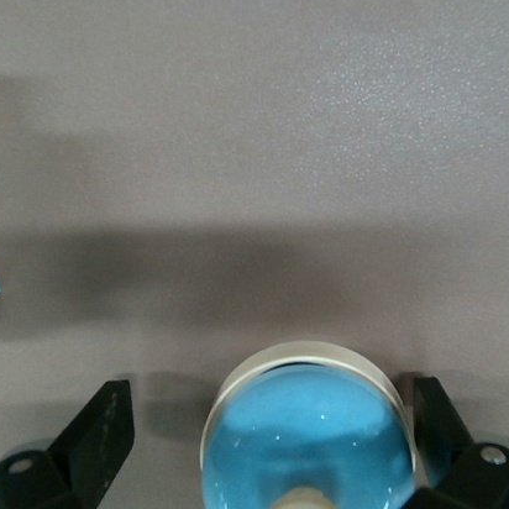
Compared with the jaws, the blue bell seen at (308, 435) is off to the right.
